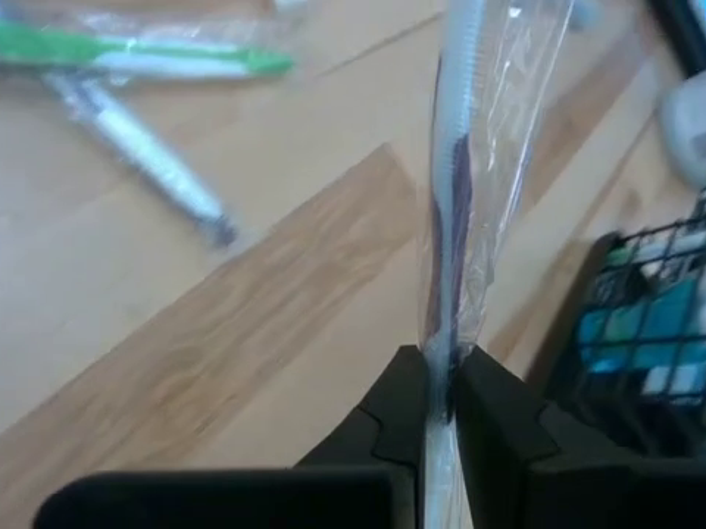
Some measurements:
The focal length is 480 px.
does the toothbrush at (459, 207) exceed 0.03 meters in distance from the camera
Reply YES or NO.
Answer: YES
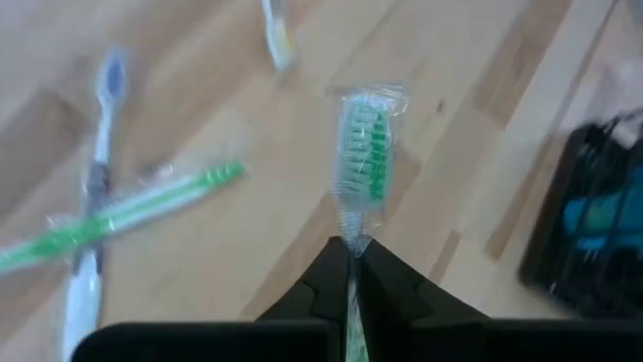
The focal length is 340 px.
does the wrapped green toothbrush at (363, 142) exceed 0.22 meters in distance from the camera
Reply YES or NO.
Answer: NO
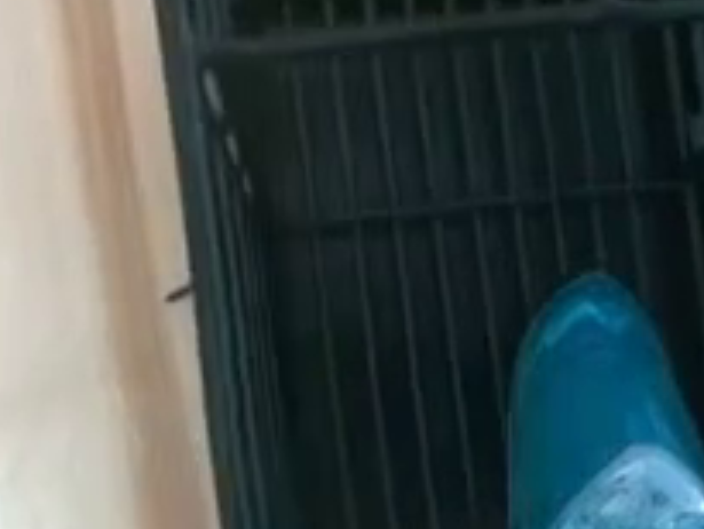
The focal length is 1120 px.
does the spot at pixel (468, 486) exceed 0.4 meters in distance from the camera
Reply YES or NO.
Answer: NO
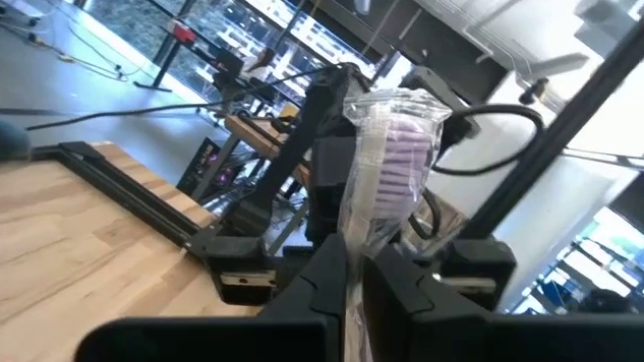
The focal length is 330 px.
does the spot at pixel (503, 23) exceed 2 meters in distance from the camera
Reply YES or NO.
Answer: YES
